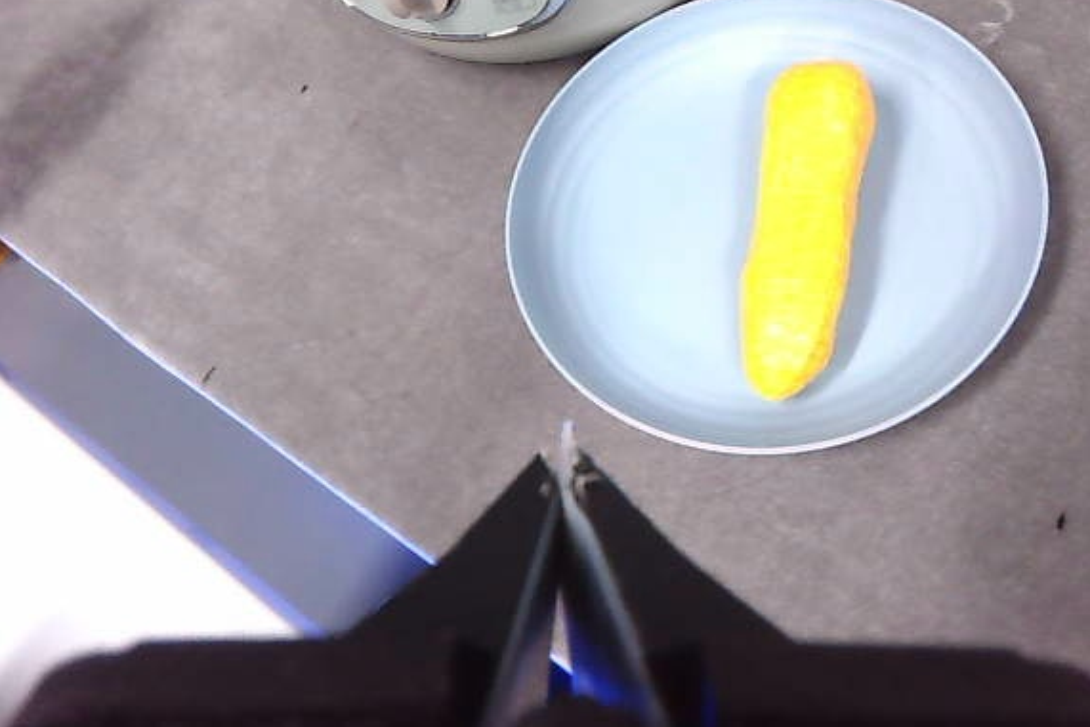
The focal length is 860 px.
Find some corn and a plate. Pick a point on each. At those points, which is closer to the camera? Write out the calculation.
Corn: pixel (804, 228), depth ≈ 30.4 cm
Plate: pixel (607, 231), depth ≈ 35.9 cm
Compare the depths: 30.4 < 35.9
Closer: corn
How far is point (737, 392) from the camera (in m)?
0.32
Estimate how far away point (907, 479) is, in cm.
29.6
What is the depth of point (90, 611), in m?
0.37
